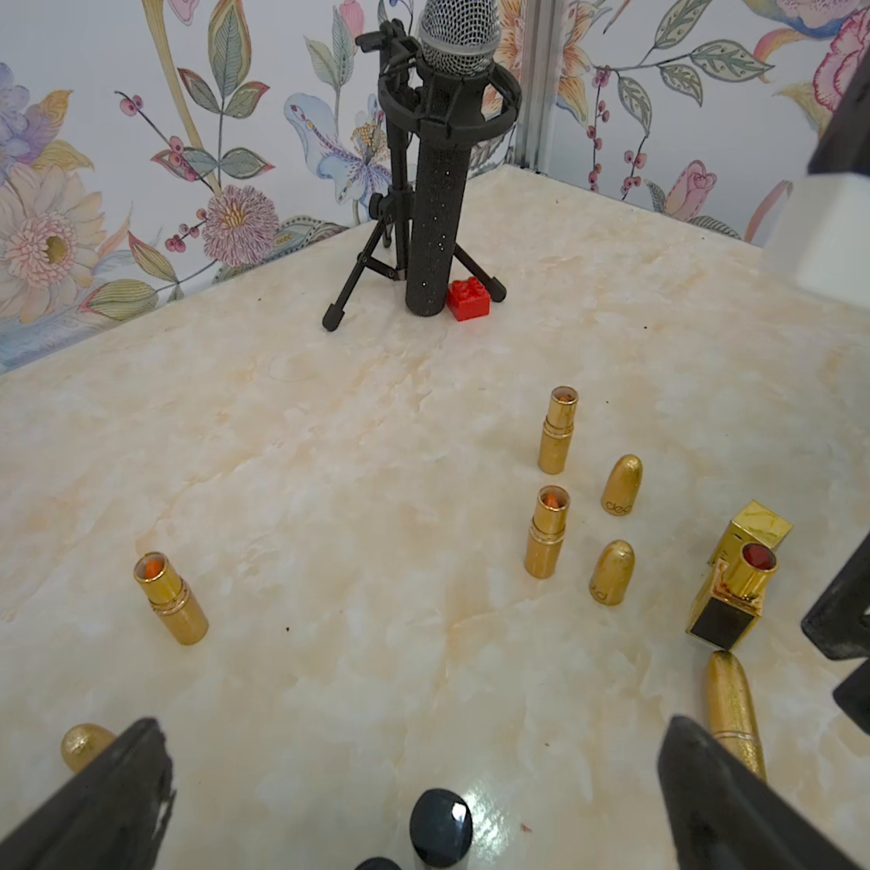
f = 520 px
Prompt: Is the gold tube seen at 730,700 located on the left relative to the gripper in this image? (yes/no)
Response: No.

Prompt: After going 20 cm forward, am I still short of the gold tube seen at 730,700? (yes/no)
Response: No.

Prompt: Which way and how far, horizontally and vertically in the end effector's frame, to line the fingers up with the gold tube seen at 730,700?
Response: 14.3 cm to the right and 11.3 cm down.

